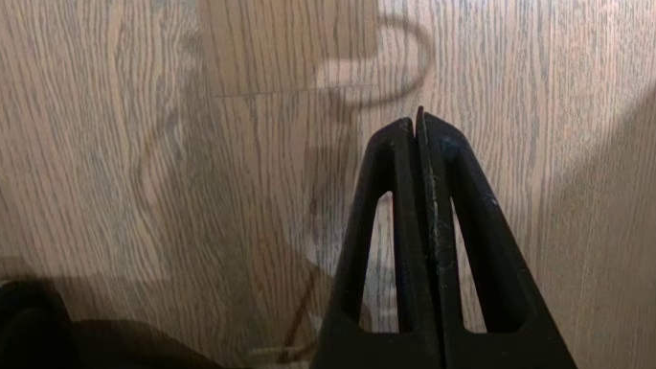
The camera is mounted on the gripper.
The point at (232, 321): less than 1.1 m from camera?
A. No B. Yes
Answer: B
How far does the point at (242, 120) sit from the point at (232, 321)?
A. 0.716 m B. 1.379 m C. 0.371 m D. 0.193 m
Answer: D
Please report the distance between the lens and the point at (25, 274).
A. 0.551 m B. 2.361 m C. 1.140 m D. 0.266 m
Answer: A
